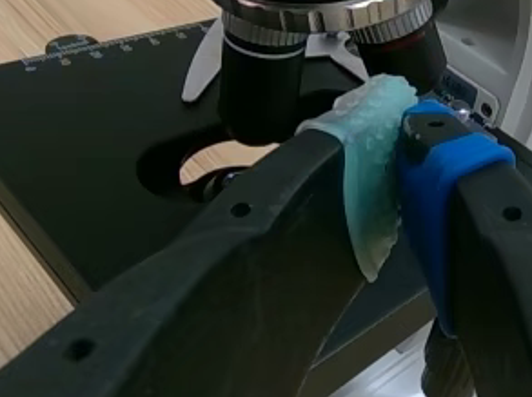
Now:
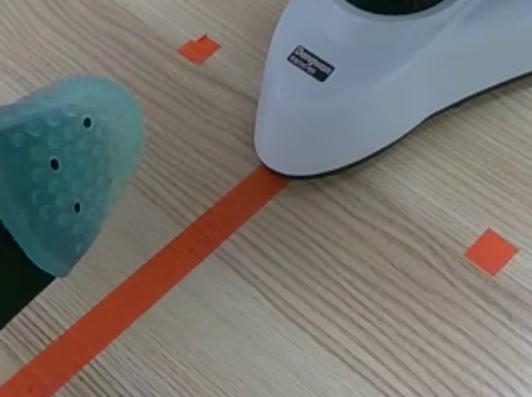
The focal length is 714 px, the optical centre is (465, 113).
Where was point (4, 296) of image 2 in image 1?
on the gripper
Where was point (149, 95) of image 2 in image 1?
out of view
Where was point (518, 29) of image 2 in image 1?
out of view
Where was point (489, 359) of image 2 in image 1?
out of view
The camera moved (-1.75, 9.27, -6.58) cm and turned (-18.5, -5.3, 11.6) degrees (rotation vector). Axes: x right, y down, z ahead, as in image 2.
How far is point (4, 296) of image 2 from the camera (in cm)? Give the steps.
Same point in image 1: it moves with the camera, so can't triangulate
Depth by eye ~ 9.2 cm
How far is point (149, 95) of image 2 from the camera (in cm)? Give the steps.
Same point in image 1: out of view, so can't triangulate
Depth by eye ~ 39.9 cm
